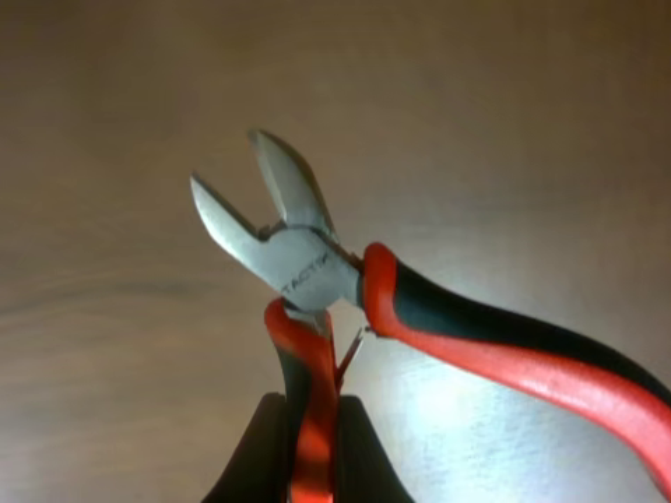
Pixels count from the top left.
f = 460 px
Looking at this photo, what's the depth of the point at <414, 407> in centimetres? Just the number.

26.7

I'd like to know the distance between the point at <252, 162> and the point at <559, 261>. Measure in centimetres. Just the number.

17.3

I want to know how far the point at <650, 225> is from the point at <175, 252>. Measure in centimetres. Just the number.

25.3

